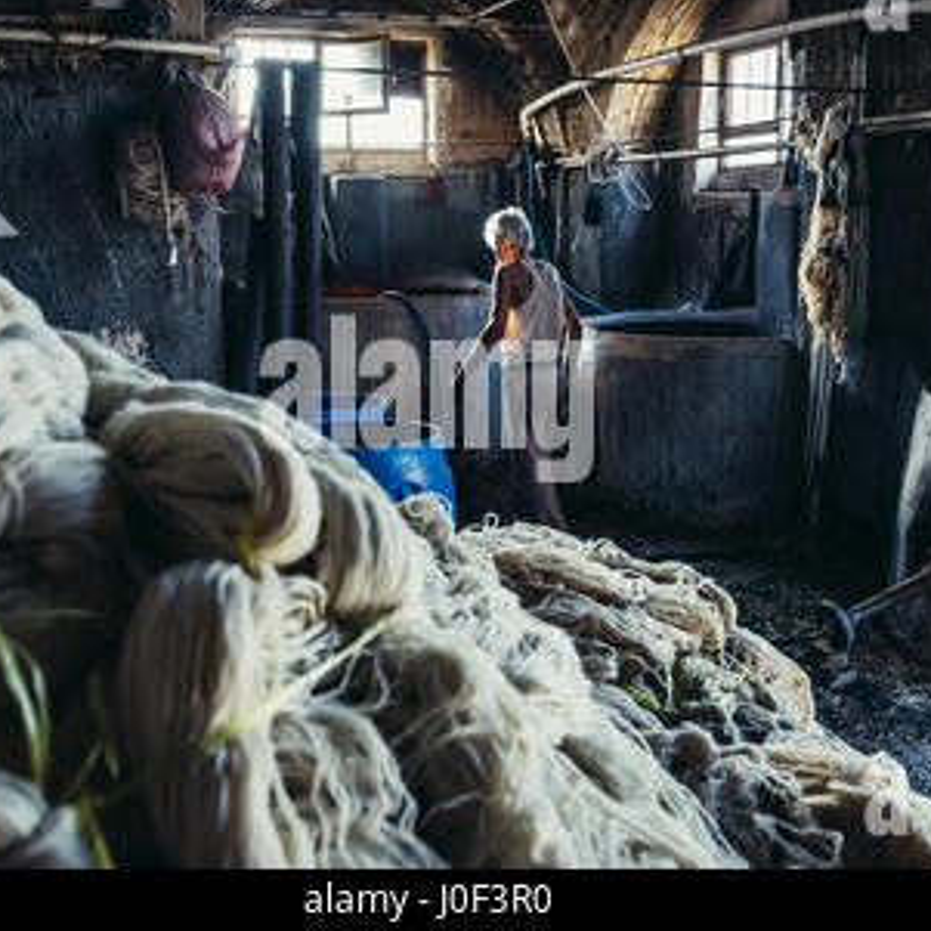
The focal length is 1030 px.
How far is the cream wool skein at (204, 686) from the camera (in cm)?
121.5
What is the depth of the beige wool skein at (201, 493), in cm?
140.8
